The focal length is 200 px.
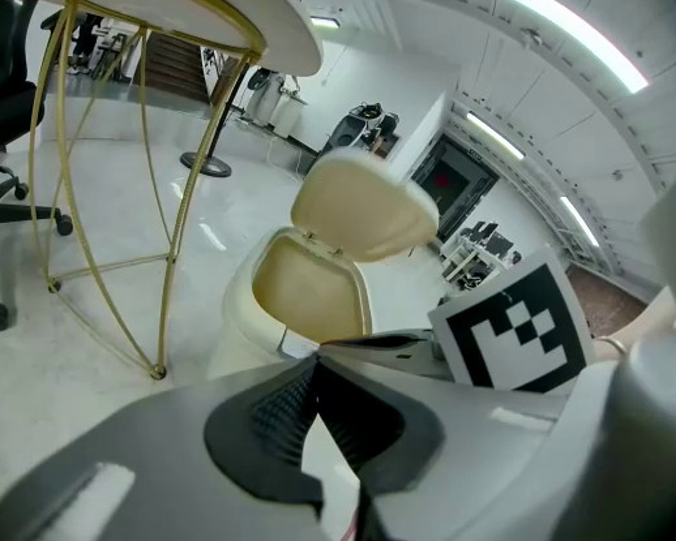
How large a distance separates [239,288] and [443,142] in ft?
19.764

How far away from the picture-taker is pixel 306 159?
2.743 meters

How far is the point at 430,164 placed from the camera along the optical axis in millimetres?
4627

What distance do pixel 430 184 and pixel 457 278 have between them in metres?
2.794

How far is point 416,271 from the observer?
7.895 feet

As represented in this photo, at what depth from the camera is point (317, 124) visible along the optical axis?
3035 mm

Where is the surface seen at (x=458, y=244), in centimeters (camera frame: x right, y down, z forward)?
(295.4, -61.6, 445.0)

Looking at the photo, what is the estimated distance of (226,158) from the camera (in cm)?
156.8

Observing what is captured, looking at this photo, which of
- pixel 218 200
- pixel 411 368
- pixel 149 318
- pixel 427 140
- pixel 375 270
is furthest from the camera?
pixel 427 140

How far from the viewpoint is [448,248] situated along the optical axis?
15.972ft

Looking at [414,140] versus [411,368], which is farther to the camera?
[414,140]

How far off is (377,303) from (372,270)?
40.1 cm

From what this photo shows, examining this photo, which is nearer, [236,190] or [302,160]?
[236,190]

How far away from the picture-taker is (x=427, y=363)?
0.375 feet

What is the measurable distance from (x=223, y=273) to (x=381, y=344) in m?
0.715

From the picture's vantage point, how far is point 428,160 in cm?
460.4

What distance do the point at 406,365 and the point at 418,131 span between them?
3.619m

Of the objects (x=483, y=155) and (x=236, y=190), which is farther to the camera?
(x=483, y=155)

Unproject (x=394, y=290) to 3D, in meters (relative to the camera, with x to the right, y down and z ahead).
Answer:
(0.470, 0.163, 1.609)

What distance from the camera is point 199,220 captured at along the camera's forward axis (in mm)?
802

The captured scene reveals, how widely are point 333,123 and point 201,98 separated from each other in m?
2.321

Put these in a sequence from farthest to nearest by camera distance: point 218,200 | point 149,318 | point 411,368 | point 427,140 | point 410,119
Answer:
point 427,140 > point 410,119 > point 218,200 > point 149,318 > point 411,368

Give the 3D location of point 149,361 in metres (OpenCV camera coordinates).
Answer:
(-0.464, 0.237, 0.341)
